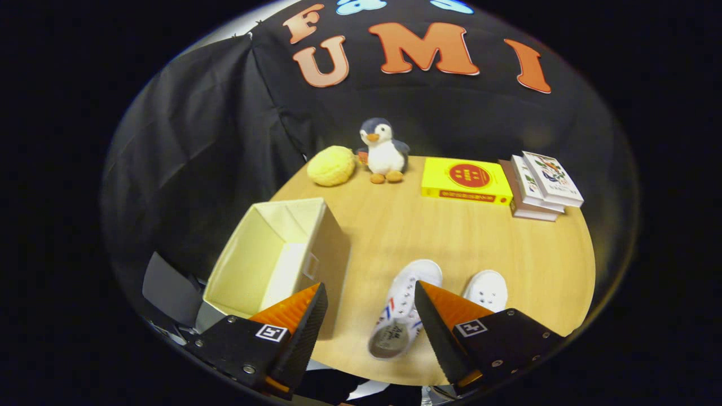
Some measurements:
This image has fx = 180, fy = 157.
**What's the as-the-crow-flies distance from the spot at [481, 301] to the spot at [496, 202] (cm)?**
32.2 centimetres

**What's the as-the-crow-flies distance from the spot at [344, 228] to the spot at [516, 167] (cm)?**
58.3 centimetres

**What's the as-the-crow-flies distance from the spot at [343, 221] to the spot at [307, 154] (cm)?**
79.1 centimetres

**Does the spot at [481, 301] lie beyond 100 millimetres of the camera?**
yes

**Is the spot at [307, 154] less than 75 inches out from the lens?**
yes

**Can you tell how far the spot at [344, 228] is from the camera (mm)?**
475 millimetres

